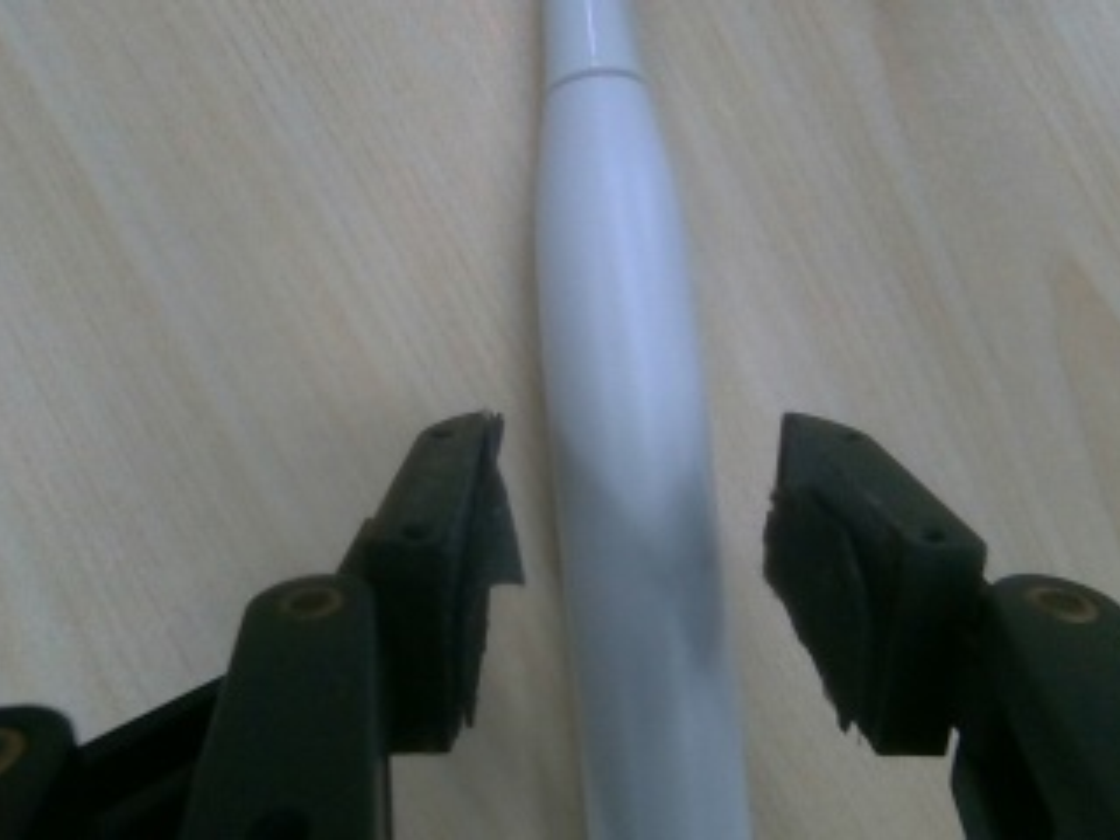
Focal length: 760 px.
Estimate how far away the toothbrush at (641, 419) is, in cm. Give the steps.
Actual size ≈ 2.5 cm
Opposite edges: (551, 429), (704, 413)
Size in pixels = sqrt((704 - 551)^2 + (429 - 413)^2) = 154 px
Distance from the camera = focal length * actual size / size in pixels = 760 * 2.5 / 154 = 12.3 cm
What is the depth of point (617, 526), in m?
0.12
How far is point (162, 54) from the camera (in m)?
0.13
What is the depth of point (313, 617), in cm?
6.4
